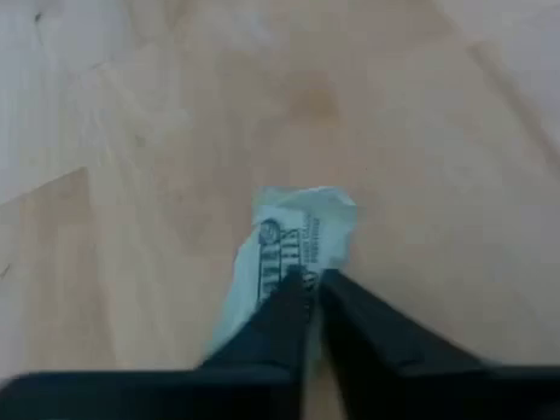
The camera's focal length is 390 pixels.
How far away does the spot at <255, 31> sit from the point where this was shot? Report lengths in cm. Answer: 13.7cm
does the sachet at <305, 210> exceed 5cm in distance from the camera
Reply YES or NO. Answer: YES
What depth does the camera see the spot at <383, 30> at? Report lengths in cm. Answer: 12.5cm
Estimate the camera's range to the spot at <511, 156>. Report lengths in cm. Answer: 10.4cm
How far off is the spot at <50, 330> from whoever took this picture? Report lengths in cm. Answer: 11.8cm
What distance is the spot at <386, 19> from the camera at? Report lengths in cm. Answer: 12.6cm
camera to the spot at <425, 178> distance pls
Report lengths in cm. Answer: 10.7cm
